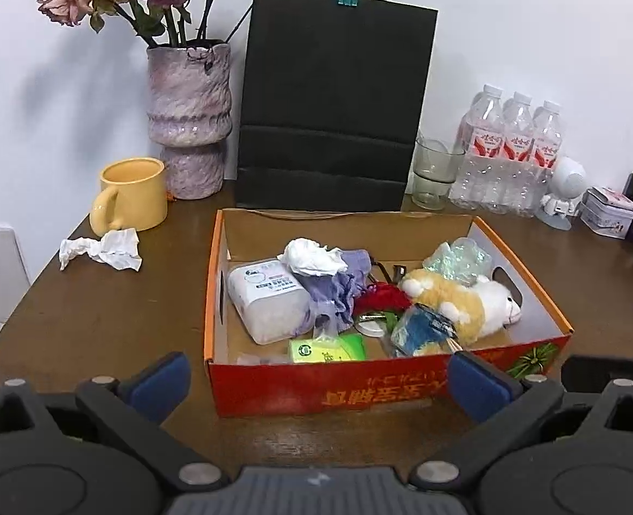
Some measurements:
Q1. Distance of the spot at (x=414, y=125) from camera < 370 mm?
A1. no

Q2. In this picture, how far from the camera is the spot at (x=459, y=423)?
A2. 326 mm

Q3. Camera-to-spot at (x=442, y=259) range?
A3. 459 mm

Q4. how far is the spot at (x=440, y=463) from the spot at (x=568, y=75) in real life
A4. 795 mm

